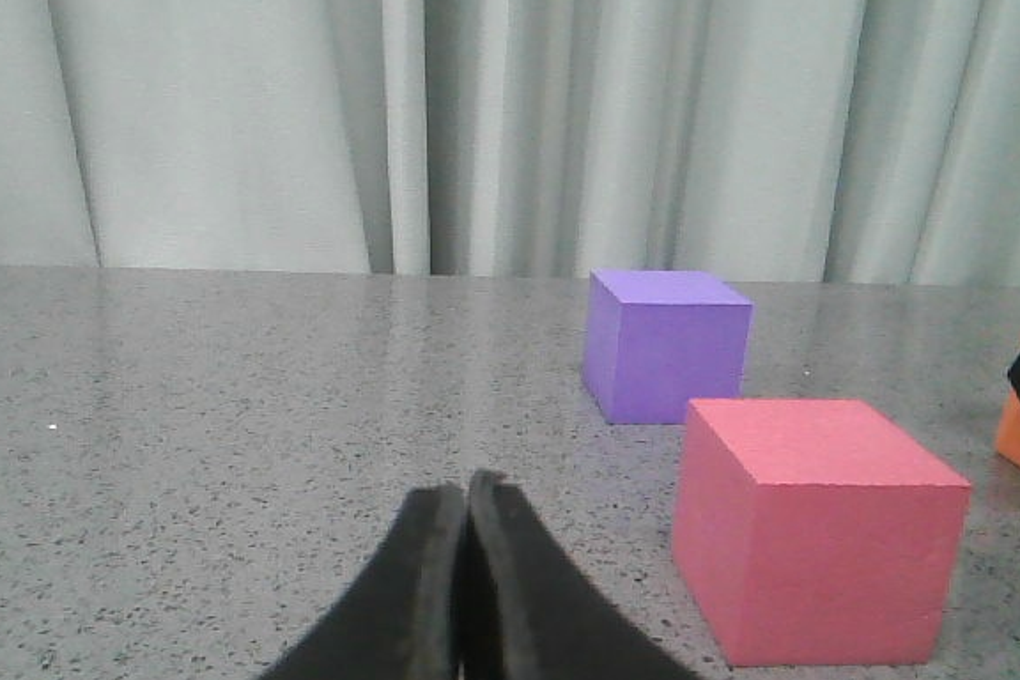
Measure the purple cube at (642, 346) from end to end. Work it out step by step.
Real span ~ 7.7 cm
Endpoints: (587, 345), (744, 349)
Span in the image = sqrt((744 - 587)**2 + (349 - 345)**2) = 157 px
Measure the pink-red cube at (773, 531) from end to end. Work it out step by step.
Real span ~ 8.5 cm
Endpoints: (673, 530), (958, 535)
Span in the image = sqrt((958 - 673)**2 + (535 - 530)**2) = 285 px
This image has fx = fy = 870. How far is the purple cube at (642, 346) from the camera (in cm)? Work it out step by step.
Distance = focal length * real span / span in the image = 870 * 7.7 / 157 = 42.7 cm
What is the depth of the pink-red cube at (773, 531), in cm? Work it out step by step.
Distance = focal length * real span / span in the image = 870 * 8.5 / 285 = 25.9 cm
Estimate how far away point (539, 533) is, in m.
0.10
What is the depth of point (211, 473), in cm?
34.9
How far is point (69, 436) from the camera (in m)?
0.38
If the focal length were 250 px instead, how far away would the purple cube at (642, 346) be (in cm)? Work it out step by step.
Distance = focal length * real span / span in the image = 250 * 7.7 / 157 = 12.3 cm
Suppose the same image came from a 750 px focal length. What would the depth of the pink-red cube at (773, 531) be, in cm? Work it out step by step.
Distance = focal length * real span / span in the image = 750 * 8.5 / 285 = 22.4 cm
